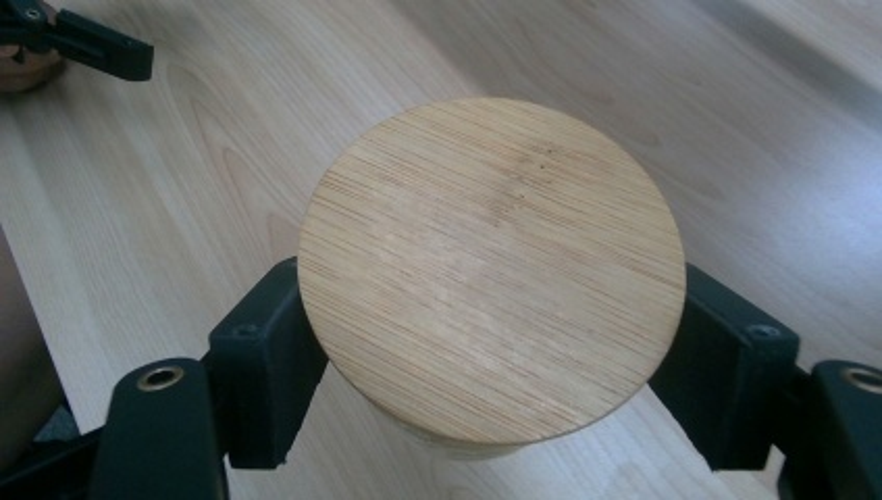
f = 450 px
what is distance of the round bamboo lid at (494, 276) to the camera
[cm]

7.6 centimetres

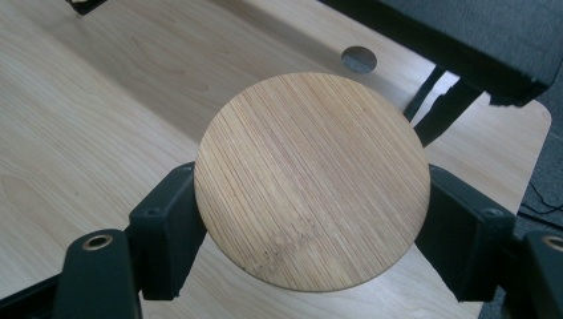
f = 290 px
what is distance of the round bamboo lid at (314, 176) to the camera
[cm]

8.1 centimetres

